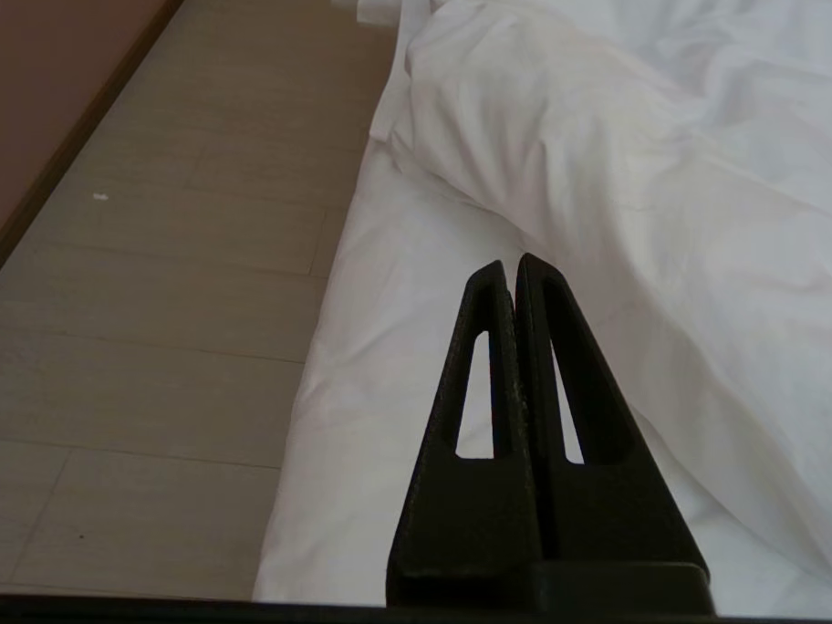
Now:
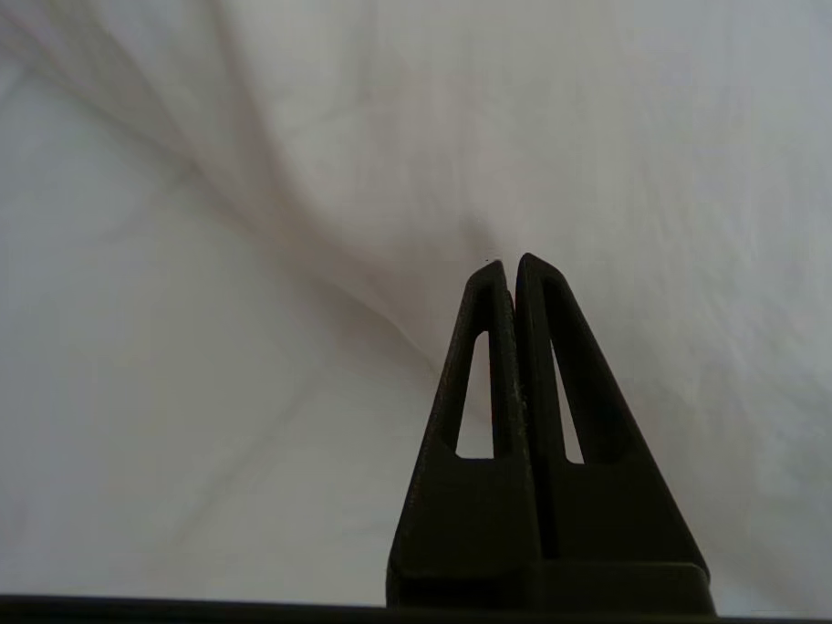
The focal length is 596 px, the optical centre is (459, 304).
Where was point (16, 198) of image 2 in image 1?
[379, 419]
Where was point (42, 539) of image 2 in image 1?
out of view
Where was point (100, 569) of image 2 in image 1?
out of view
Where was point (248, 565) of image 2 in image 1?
out of view
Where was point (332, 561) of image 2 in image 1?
out of view
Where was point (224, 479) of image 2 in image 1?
out of view
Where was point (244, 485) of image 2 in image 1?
out of view
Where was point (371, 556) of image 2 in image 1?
out of view
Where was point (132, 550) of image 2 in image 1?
out of view
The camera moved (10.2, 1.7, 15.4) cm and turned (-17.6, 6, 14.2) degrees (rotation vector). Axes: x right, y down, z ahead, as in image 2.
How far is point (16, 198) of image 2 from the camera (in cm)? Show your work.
Same point in image 1: (379, 419)
Lens distortion: small
Without the rotation = (379, 419) rotated by (17.6, -6, -14.2) degrees = (325, 260)
Parallax in x = 325 - 16 = 309 px
Pixels from centre = 325 - 459 = -134 px
Depth = (focal length · move right - pixels from centre · move ahead) / parallax = (596 · 10.2 - (-134) · 15.4) / 309 = (6079.2 - (-2063.6)) / 309 = 8142.8 / 309 = 26.4 cm
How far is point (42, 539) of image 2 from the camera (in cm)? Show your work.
Same point in image 1: out of view, so can't triangulate
Depth ≈ 21.1 cm
